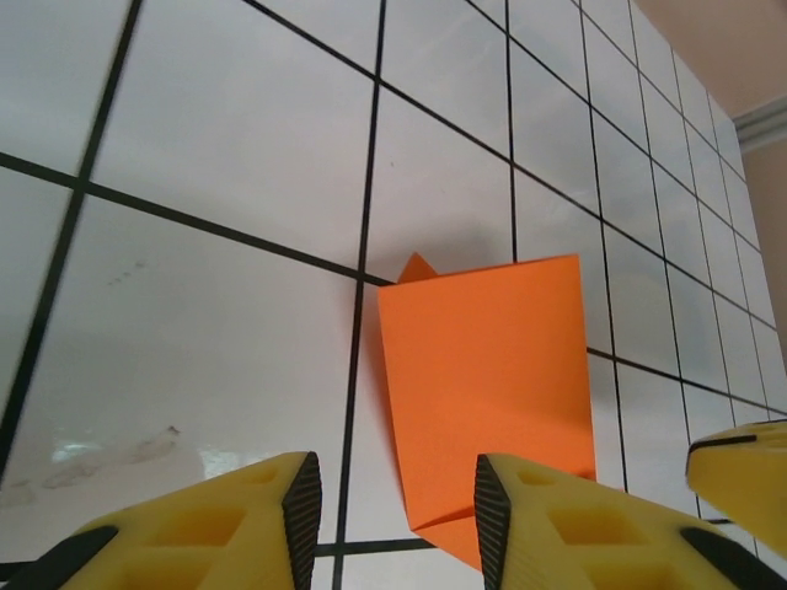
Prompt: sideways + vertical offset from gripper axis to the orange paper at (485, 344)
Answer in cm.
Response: 3.6cm right and 3.2cm down

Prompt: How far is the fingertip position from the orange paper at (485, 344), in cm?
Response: 11.0cm

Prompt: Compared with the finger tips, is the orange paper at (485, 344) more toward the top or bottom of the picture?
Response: top

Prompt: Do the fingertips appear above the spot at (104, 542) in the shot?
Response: yes

